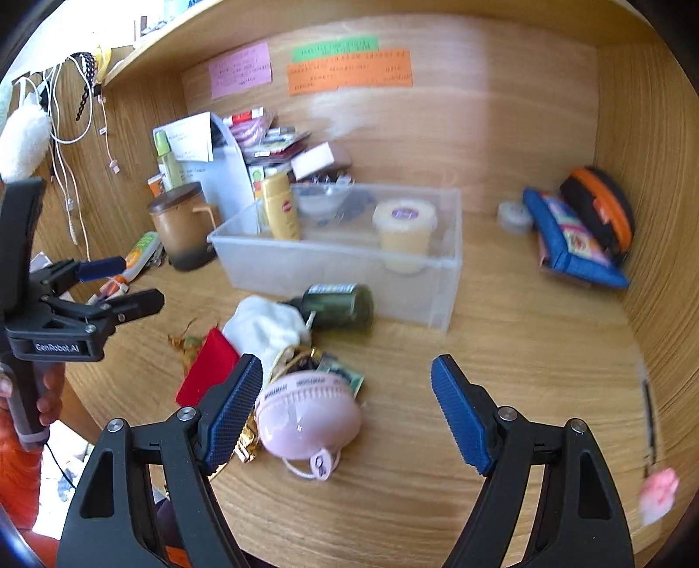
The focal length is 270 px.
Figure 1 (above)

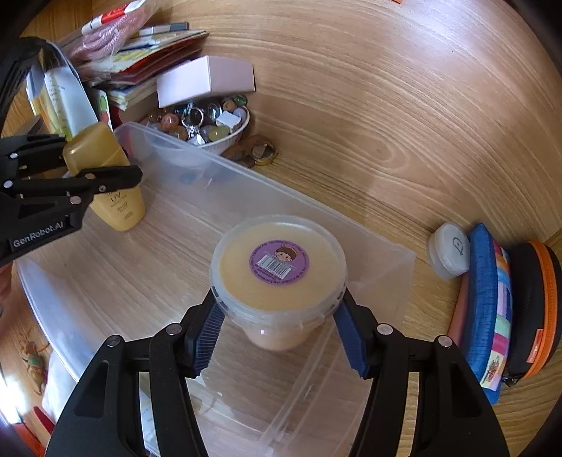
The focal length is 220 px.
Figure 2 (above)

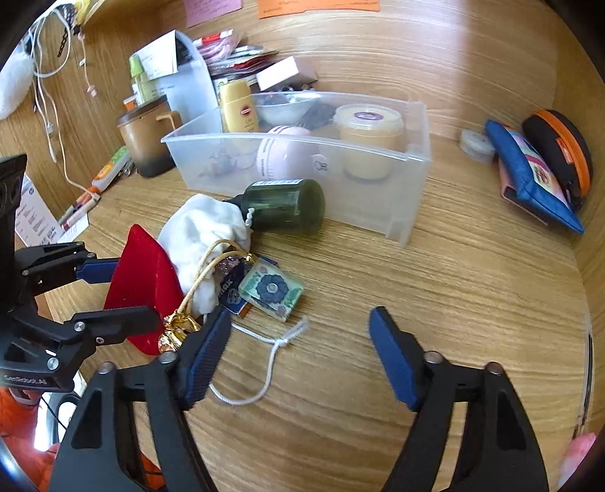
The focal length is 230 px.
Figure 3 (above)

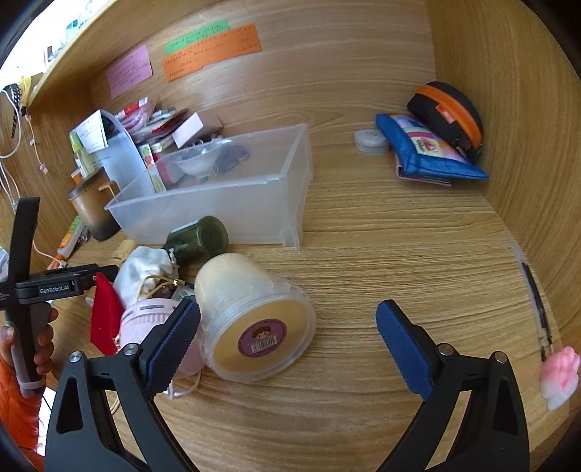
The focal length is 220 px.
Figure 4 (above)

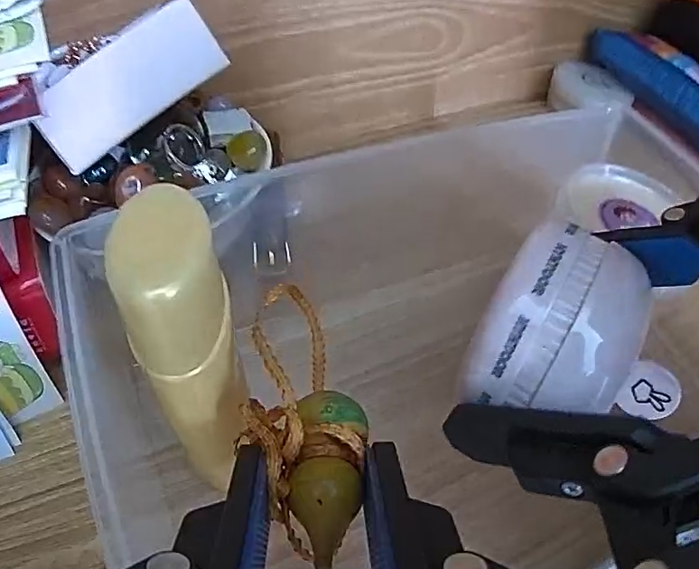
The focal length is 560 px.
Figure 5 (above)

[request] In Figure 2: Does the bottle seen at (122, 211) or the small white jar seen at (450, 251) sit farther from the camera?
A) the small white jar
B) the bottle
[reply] A)
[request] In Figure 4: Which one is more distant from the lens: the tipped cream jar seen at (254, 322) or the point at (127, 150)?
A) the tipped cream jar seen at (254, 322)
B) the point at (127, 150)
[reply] B)
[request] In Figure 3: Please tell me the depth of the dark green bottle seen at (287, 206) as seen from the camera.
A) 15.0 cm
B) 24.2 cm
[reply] A)
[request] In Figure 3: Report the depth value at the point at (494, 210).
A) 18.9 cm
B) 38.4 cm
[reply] A)
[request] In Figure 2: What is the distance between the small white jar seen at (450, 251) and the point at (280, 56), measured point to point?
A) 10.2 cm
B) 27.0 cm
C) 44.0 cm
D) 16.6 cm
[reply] B)
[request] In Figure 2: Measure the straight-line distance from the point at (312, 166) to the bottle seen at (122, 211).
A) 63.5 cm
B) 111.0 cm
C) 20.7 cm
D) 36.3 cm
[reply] C)
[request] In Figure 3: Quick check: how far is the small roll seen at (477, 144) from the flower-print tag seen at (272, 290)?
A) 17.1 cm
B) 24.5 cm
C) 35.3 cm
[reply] C)
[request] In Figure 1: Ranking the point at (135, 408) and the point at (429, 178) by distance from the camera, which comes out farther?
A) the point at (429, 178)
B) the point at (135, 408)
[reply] A)
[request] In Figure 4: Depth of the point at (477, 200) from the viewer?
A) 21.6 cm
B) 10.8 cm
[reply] A)
